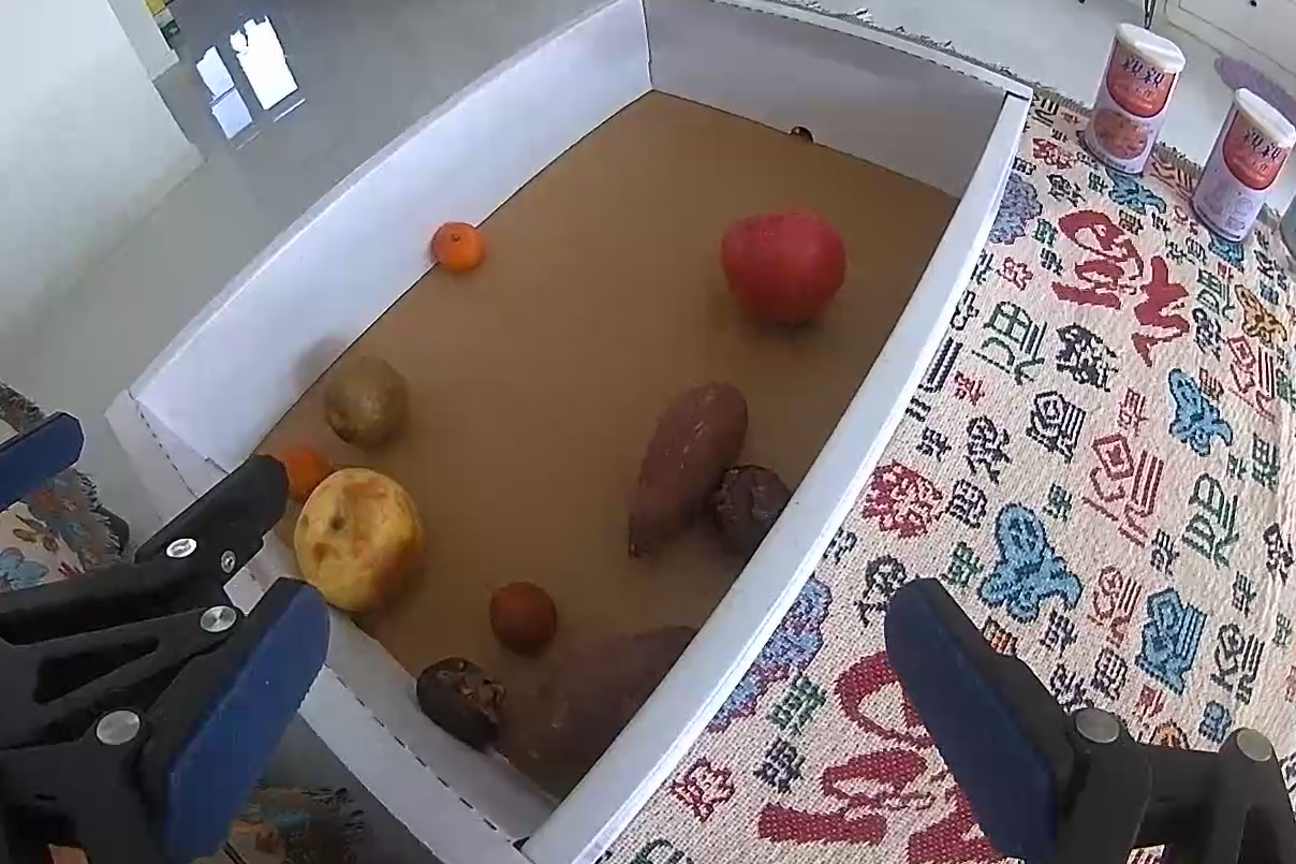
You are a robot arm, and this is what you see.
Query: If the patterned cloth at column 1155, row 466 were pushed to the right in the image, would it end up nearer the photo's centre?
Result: no
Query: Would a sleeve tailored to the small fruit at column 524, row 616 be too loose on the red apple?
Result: no
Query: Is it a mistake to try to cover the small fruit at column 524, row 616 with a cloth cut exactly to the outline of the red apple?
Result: no
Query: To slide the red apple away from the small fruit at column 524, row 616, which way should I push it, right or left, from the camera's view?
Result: right
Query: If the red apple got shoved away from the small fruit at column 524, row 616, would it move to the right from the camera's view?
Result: yes
